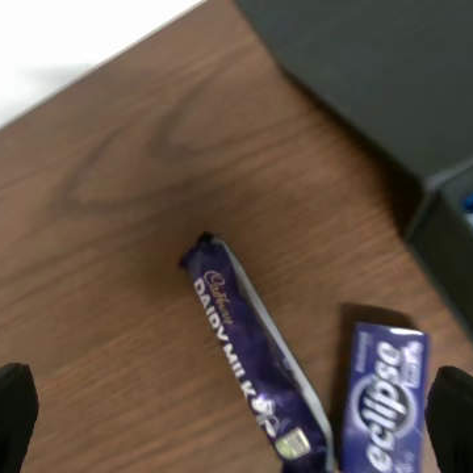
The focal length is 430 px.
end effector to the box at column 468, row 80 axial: 13.9 centimeters
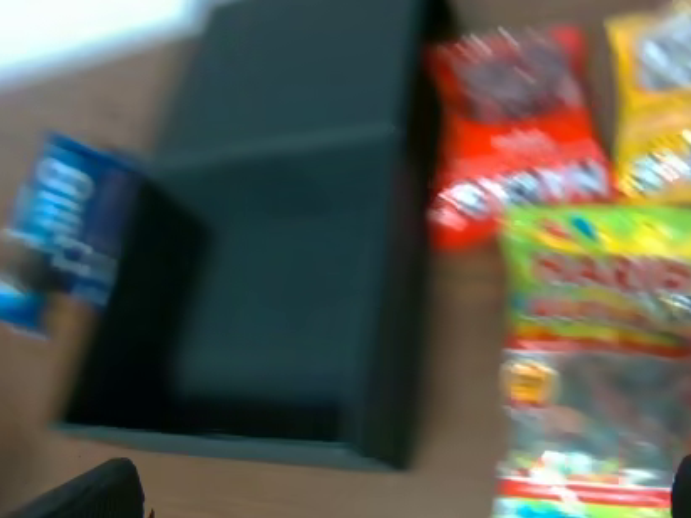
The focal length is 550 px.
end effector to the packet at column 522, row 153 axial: 27.0 centimeters
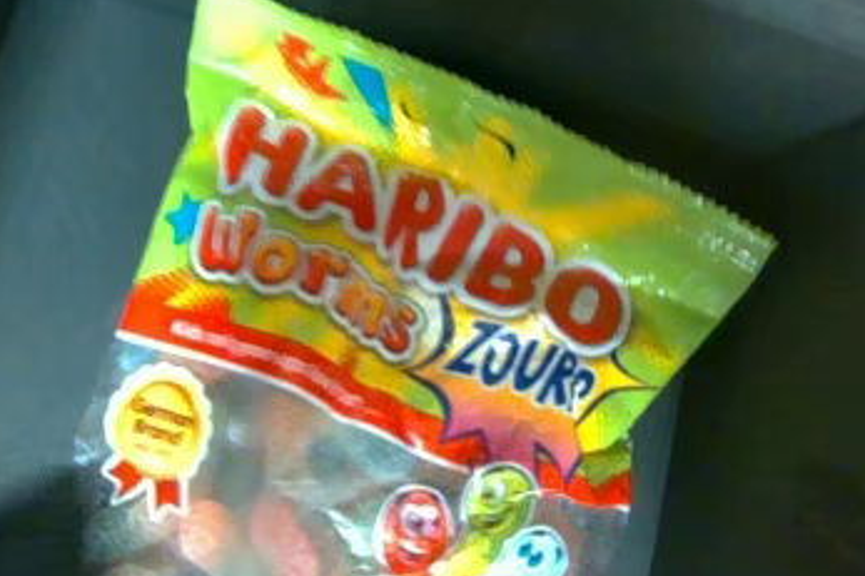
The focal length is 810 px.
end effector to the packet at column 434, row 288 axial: 9.4 centimeters
